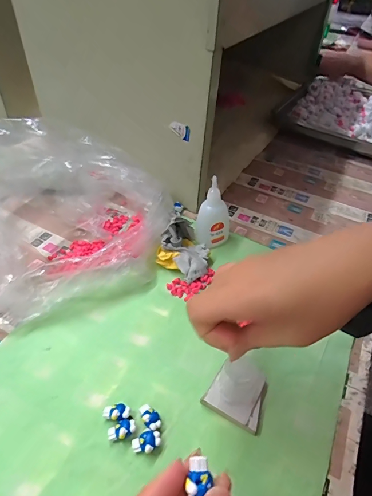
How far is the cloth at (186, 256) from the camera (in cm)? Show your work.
Edge pixels: (168, 224), (205, 274)
True span ≈ 7.7 cm
Span in the image = √((205 - 168)² + (274 - 224)²) = 62 px
Focal length ≈ 320 px
Depth = focal length · true span / span in the image = 320 · 7.7 / 62 = 39.7 cm
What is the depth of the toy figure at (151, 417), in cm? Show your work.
Edge pixels: (144, 404), (157, 430)
True span ≈ 2.4 cm
Span in the image = √((157 - 144)² + (430 - 404)²) = 29 px
Depth = focal length · true span / span in the image = 320 · 2.4 / 29 = 26.5 cm
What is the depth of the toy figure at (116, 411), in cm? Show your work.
Edge pixels: (102, 416), (130, 408)
True span ≈ 2.4 cm
Span in the image = √((130 - 102)² + (416 - 408)²) = 29 px
Depth = focal length · true span / span in the image = 320 · 2.4 / 29 = 26.5 cm
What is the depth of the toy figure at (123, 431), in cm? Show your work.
Edge pixels: (107, 437), (135, 423)
True span ≈ 2.5 cm
Span in the image = √((135 - 107)² + (437 - 423)²) = 31 px
Depth = focal length · true span / span in the image = 320 · 2.5 / 31 = 25.8 cm
